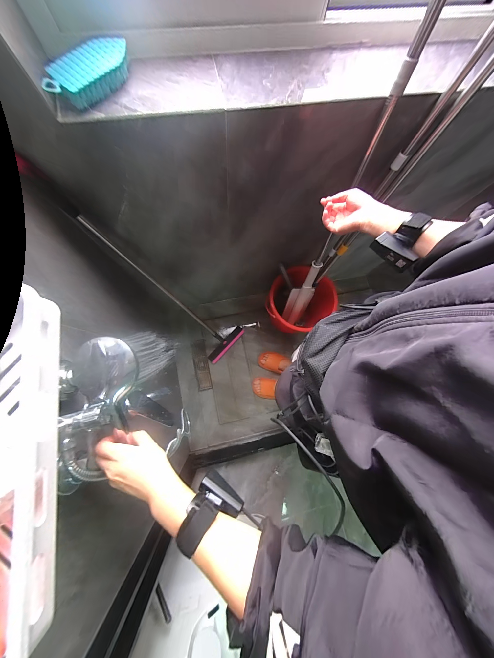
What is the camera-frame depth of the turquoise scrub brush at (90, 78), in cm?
33.7
